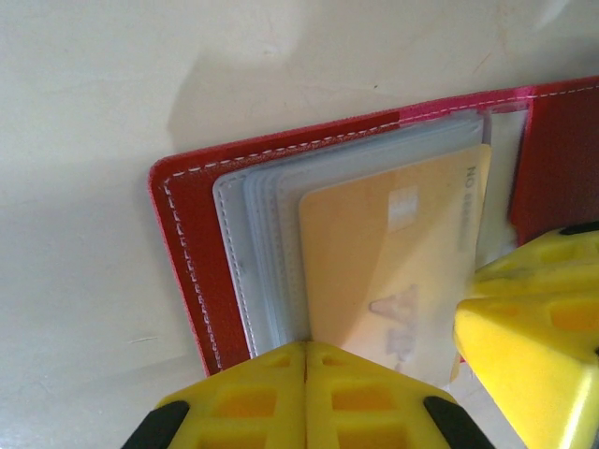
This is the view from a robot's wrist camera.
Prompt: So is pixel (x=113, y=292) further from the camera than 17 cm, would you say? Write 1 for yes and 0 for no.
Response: 0

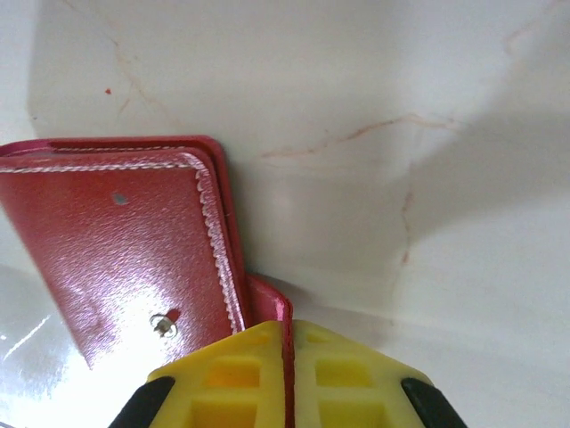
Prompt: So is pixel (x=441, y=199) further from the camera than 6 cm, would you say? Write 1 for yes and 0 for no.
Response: 1

